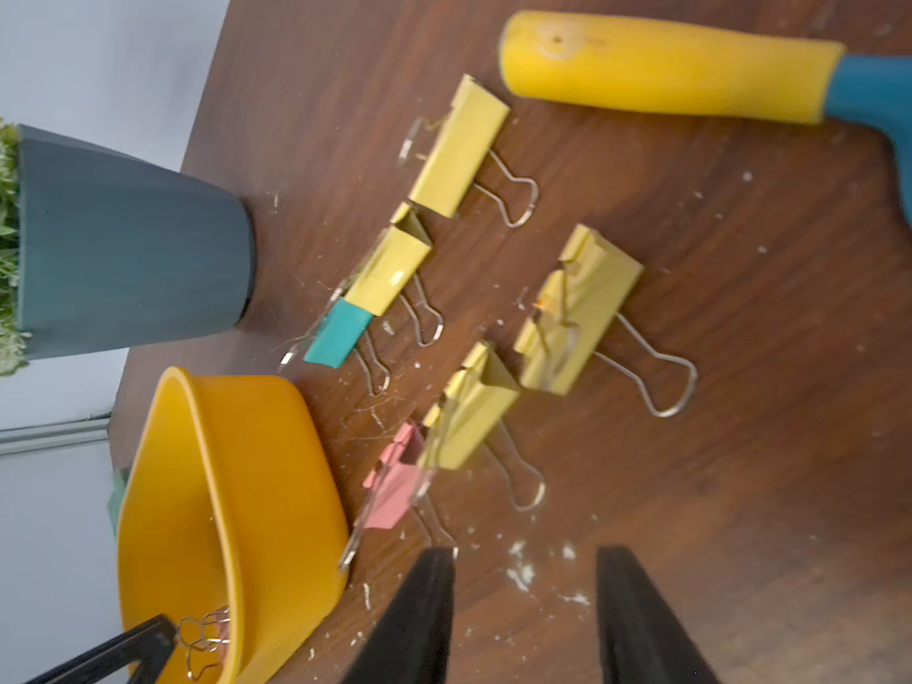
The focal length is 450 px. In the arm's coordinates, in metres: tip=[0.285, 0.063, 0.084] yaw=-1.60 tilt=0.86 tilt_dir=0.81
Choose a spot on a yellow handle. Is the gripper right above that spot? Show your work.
Yellow handle: at (664, 66)
Spot straight below the gripper: (646, 499)
Error right in the picture ≈ 0.018 m
Error up in the picture ≈ 0.119 m
Picture right, in the arm's axes = (cos(yaw), sin(yaw)) = (cos(-1.60), sin(-1.60)) = (-0.029, -1.000)
Picture up, in the arm's axes = (-sin(yaw), cos(yaw)) = (1.000, -0.029)
Move = error right × picture right + error up × picture up = 0.018 × (-0.029, -1.000) + 0.119 × (1.000, -0.029) = (0.118, -0.021) m
New position = tip + move = (0.285, 0.063) + (0.118, -0.021) = (0.403, 0.042) m
Length of the move = √(0.118² + (-0.021)²) = 0.120 m
Lined up (within 0.02 m)? 0.120 ≥ 0.02, so no
